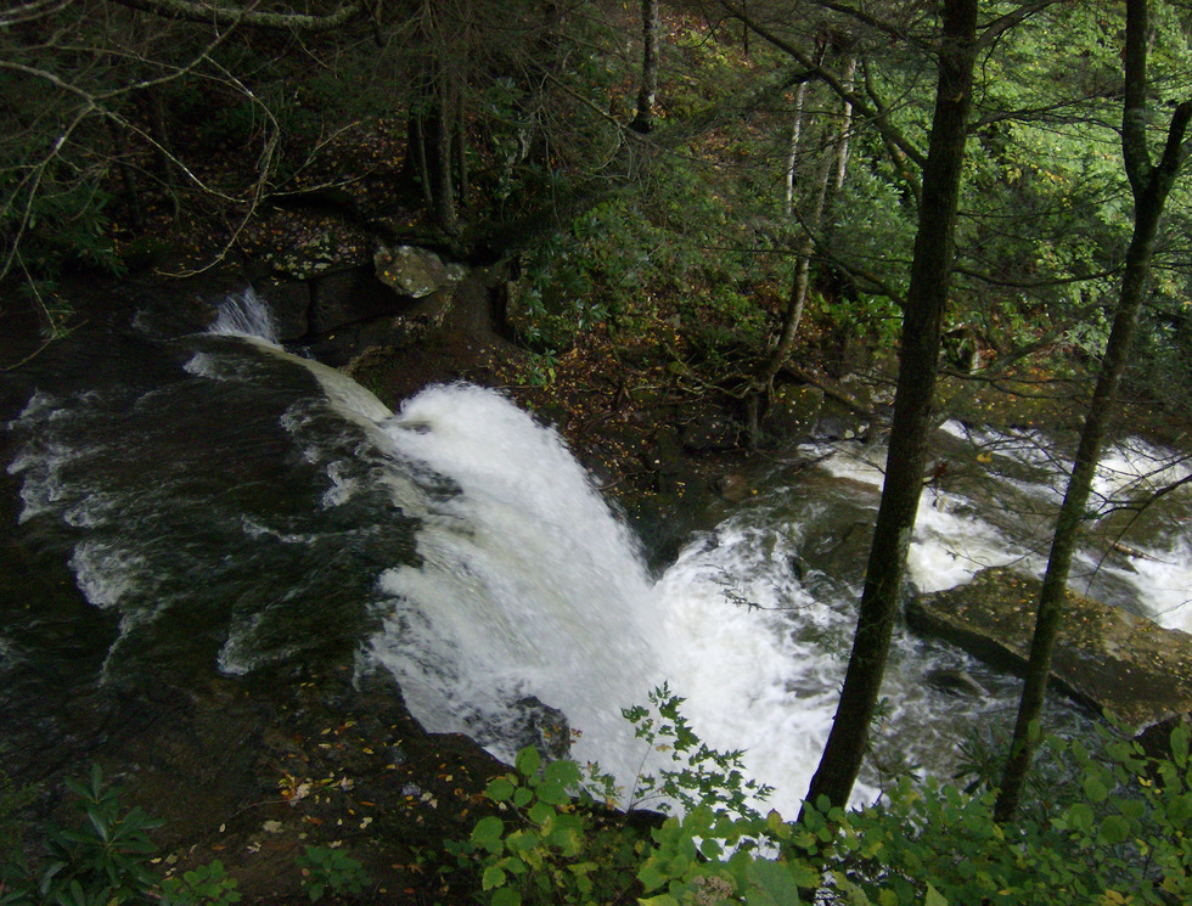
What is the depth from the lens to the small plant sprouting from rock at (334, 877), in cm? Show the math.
Edges: (301, 882), (372, 882)
Actual size across the view ≈ 27.2 cm
Apparent size = 372 − 301 = 71 px
Focal length ≈ 750 px
Distance from the camera = focal length × actual size ÷ apparent size = 750 × 27.2 ÷ 71 = 287.3 cm
